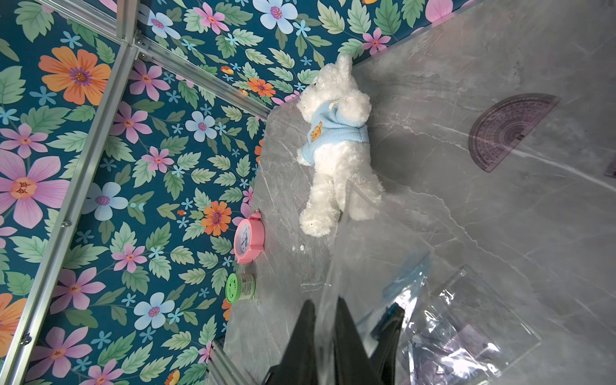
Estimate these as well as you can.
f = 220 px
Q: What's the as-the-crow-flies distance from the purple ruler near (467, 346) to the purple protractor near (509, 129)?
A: ~248 mm
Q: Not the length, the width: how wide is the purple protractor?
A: ~55 mm
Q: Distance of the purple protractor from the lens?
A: ~266 mm
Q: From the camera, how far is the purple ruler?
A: ~250 mm
